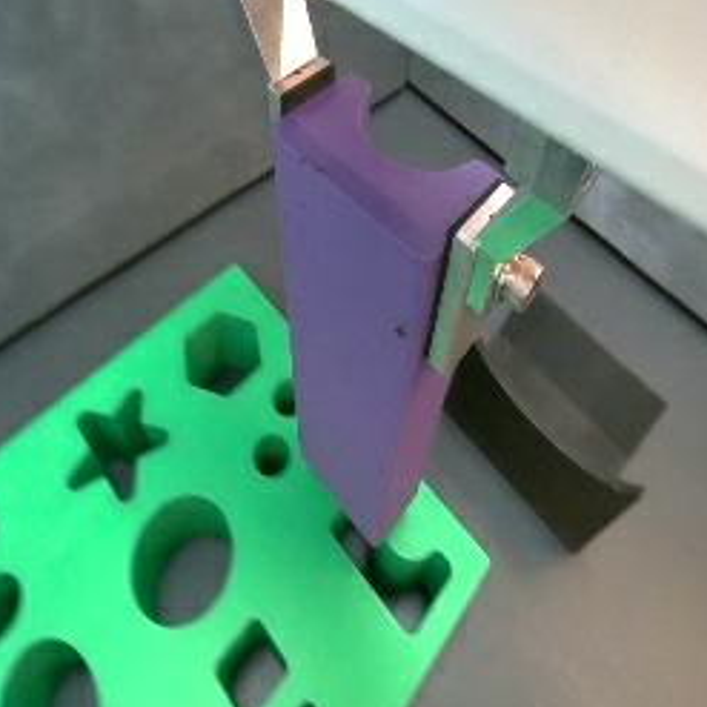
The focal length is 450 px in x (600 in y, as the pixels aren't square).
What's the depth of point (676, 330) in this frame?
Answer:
Approximately 404 mm.
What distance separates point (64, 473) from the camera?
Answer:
Approximately 244 mm.
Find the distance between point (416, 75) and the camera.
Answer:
Approximately 533 mm.
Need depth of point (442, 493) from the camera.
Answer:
Approximately 314 mm.
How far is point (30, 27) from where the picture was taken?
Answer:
Approximately 319 mm.
